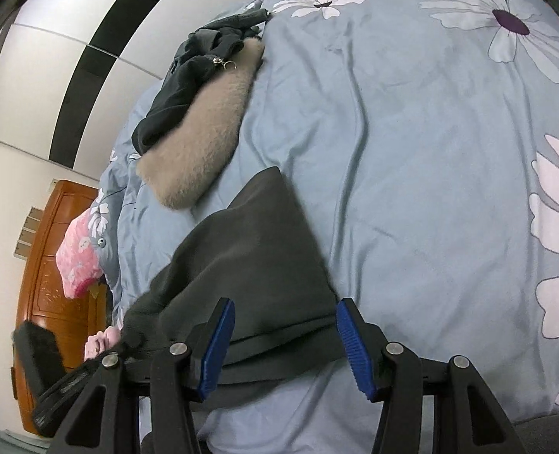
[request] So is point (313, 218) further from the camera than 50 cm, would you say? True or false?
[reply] False.
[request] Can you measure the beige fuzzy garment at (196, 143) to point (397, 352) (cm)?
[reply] Approx. 31.3 cm.
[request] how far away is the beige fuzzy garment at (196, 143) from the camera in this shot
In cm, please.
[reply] Approx. 29.1 cm.
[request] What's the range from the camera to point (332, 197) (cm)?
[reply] Approx. 19.8 cm.
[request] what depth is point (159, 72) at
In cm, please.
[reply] Approx. 120.0 cm.
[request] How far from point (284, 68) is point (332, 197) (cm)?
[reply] Approx. 20.7 cm.
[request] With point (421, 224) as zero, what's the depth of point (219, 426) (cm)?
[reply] Approx. 6.2 cm.
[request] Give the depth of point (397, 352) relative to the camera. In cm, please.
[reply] Approx. 6.6 cm.
